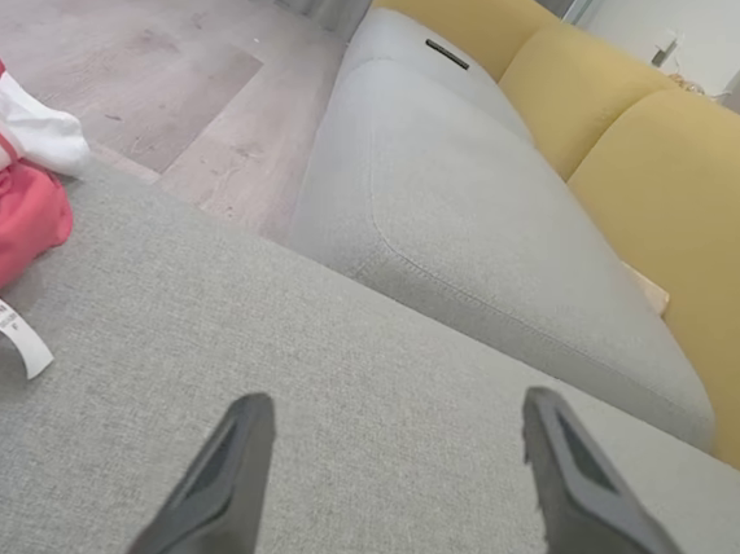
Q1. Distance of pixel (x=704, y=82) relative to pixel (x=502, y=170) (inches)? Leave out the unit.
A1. 49

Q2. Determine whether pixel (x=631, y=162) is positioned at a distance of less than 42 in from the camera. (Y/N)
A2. N

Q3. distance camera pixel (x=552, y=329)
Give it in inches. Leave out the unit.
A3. 28

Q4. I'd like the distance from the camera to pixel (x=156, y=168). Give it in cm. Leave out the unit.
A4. 130

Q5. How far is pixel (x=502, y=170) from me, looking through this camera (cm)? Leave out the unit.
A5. 110

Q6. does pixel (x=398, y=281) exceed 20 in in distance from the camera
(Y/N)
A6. Y

